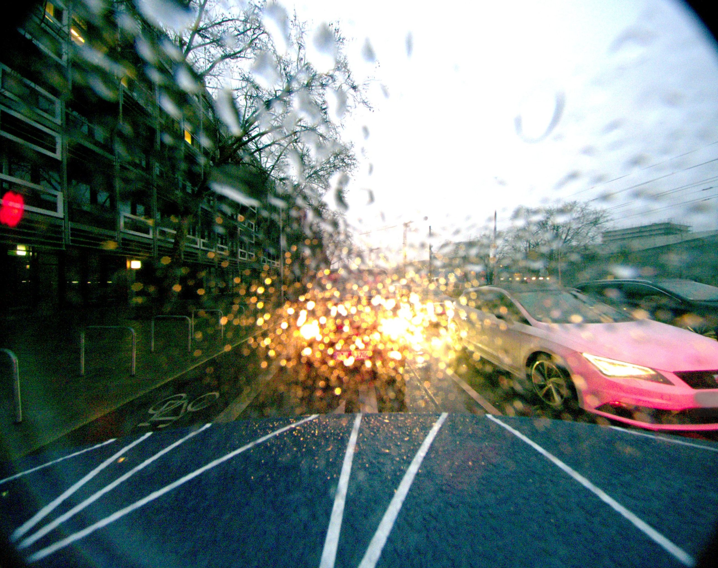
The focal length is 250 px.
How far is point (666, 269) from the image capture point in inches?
1327

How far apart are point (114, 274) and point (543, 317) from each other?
26.9 m

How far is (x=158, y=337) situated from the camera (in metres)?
8.08

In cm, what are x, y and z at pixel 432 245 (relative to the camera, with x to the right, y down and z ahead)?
(1067, -608, 3713)

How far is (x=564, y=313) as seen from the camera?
452cm

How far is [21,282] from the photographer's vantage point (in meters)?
16.6

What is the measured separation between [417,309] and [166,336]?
28.8ft

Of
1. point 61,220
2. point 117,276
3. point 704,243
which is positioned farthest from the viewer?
point 704,243

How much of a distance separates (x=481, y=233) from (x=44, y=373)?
256ft

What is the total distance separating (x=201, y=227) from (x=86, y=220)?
1073cm

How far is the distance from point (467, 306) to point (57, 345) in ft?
34.8

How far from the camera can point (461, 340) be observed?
16.7ft

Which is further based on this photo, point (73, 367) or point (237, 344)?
point (237, 344)

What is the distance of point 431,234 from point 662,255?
30.8 meters

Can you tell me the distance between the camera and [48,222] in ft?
34.4

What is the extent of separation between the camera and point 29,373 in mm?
4827

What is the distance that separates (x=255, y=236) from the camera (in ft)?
110

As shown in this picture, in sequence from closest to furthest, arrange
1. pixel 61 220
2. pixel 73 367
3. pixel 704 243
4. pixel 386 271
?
pixel 73 367 → pixel 61 220 → pixel 704 243 → pixel 386 271

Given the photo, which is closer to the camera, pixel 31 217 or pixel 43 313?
pixel 31 217

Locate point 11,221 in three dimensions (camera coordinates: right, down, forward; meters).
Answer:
(-14.03, -2.63, 10.15)

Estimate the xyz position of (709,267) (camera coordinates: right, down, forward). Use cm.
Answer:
(4070, -227, 2937)

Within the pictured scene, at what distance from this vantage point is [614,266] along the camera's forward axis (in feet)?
134

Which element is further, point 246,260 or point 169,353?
point 246,260
